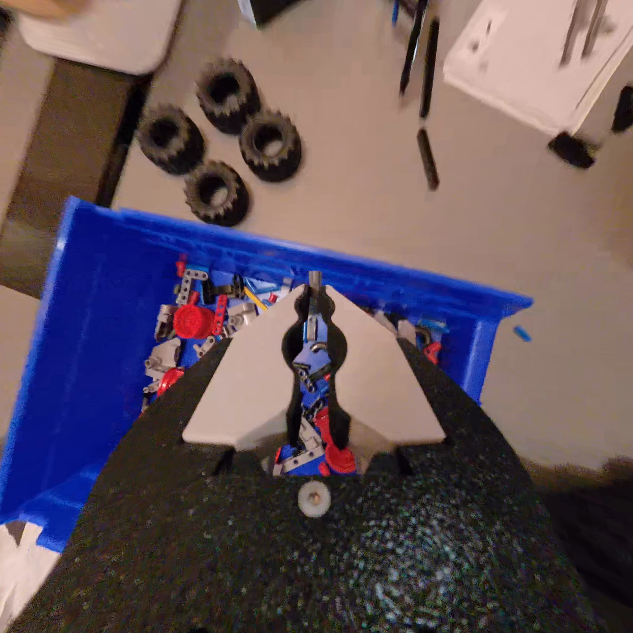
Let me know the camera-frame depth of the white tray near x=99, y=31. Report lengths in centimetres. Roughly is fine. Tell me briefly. The white tray near x=99, y=31 sits 27 cm from the camera.
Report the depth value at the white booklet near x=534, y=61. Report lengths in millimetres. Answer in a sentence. The camera sees the white booklet near x=534, y=61 at a depth of 237 mm.
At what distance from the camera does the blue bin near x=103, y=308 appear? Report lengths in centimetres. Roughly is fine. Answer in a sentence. The camera sees the blue bin near x=103, y=308 at a depth of 20 cm.
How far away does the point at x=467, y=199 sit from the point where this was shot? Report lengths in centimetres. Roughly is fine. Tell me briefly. The point at x=467, y=199 is at a depth of 24 cm.
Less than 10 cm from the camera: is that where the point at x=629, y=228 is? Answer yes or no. no
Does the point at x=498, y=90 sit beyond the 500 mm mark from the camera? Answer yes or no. no
